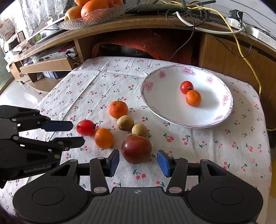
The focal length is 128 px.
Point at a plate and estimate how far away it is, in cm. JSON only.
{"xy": [222, 118], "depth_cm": 17.3}
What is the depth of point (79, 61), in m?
0.413
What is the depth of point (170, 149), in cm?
19.2
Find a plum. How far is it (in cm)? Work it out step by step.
Location: (136, 148)
Edges: (122, 144), (150, 155)
Span in pixels = √((150 − 122)² + (155 − 144)²) = 30 px
True span ≈ 4.0 cm
Distance = focal length × true span ÷ span in pixels = 128 × 4.0 ÷ 30 = 17.1 cm
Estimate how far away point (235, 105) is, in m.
0.225
